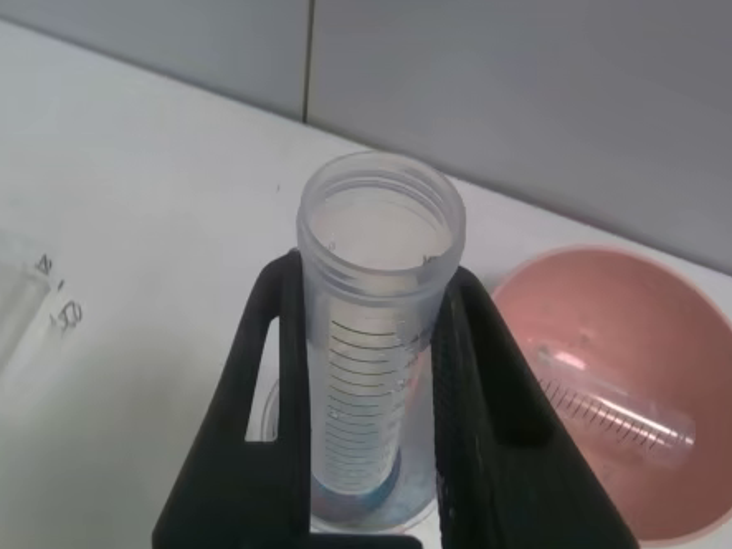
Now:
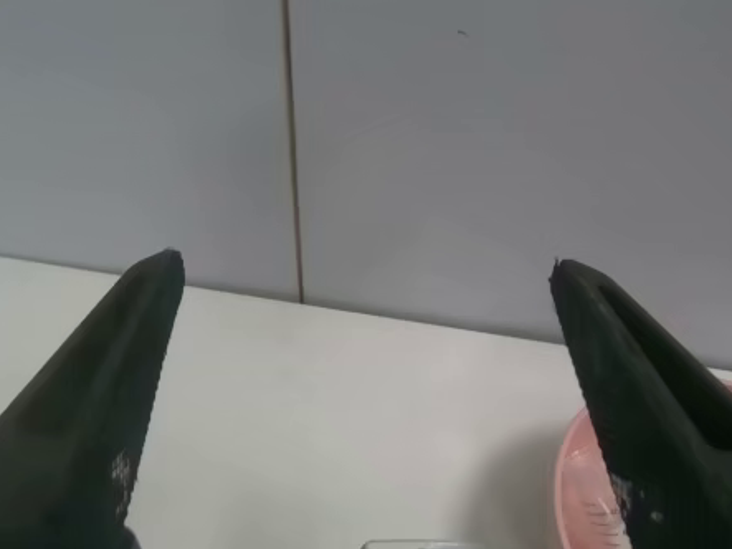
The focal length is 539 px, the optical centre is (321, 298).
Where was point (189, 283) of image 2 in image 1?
[197, 84]
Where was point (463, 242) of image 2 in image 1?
[465, 87]
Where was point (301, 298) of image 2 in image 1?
[304, 117]
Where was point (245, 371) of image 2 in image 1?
[241, 179]
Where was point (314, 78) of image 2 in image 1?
out of view
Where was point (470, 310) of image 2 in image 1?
[460, 155]
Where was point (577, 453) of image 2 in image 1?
[513, 297]
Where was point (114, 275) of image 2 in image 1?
[125, 63]
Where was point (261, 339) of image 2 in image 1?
[260, 152]
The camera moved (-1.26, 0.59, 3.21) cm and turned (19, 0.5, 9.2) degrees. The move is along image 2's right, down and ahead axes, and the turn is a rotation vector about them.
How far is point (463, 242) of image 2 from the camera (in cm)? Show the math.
In image 1: (465, 87)
Lens distortion: small
With the camera's turn undone = (465, 87) rotated by (-19, -0.5, -9.2) degrees = (430, 257)
Shift in x = 430 - 463 = -33 px
Pixels from centre = 430 - 321 = 109 px
Depth = (focal length × move right - pixels from centre × move ahead) / shift = (539 × (-1.26) - 109 × 3.21) / (-33) = (-679.14 - 349.89) / (-33) = -1029.03 / (-33) = 31.2 cm
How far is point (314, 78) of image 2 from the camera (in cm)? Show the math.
In image 1: out of view, so can't triangulate
Estimated depth ≈ 25.8 cm
